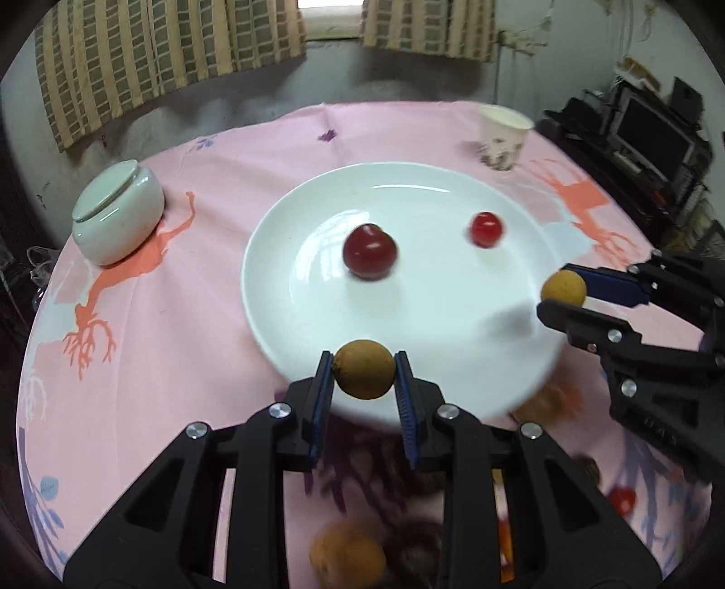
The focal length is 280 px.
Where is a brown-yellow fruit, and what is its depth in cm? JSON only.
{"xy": [364, 369], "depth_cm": 10.4}
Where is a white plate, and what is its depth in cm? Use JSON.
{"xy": [290, 290], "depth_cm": 20.6}
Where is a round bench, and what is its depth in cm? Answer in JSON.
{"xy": [190, 317], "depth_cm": 19.4}
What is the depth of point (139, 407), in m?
0.147
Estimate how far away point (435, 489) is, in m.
0.129
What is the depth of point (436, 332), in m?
0.191
